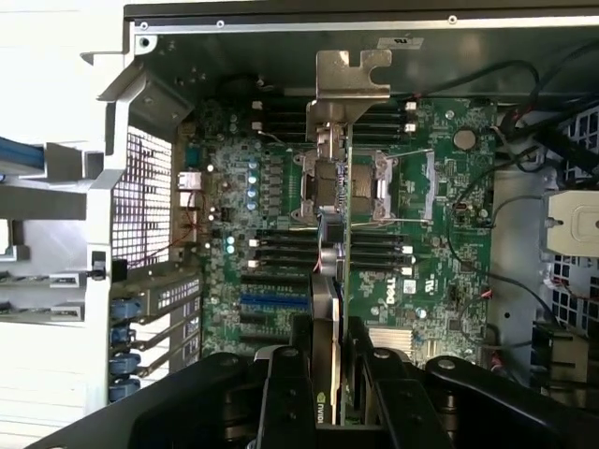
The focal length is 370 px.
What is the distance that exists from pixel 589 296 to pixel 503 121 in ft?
0.540

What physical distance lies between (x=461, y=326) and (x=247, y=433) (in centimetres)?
30.8

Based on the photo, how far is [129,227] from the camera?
271 mm

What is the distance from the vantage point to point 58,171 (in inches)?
15.36

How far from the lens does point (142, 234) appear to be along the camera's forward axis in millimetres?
294

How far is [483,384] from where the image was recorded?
0.092 meters

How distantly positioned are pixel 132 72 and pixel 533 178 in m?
0.360

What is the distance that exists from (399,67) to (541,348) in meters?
0.254

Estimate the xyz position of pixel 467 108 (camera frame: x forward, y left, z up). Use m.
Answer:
(0.347, -0.160, 0.115)

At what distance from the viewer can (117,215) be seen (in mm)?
249

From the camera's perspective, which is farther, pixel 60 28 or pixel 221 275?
pixel 60 28

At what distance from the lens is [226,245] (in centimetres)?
38.1

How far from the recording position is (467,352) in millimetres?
354

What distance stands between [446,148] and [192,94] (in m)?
0.240

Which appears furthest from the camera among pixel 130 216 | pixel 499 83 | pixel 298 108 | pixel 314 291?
pixel 298 108

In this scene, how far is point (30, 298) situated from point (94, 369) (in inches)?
9.96

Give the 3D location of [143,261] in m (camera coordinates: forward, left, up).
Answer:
(0.299, 0.126, -0.027)

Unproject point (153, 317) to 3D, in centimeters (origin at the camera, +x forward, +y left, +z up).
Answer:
(28.5, 11.3, -6.9)

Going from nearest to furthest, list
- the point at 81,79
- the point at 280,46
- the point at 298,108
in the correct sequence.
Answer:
1. the point at 280,46
2. the point at 298,108
3. the point at 81,79

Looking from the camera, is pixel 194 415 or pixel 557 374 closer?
pixel 194 415

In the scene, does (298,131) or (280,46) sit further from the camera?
(298,131)

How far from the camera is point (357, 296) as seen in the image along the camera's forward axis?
1.198 feet

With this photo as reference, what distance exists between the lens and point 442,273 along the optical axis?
35.4cm
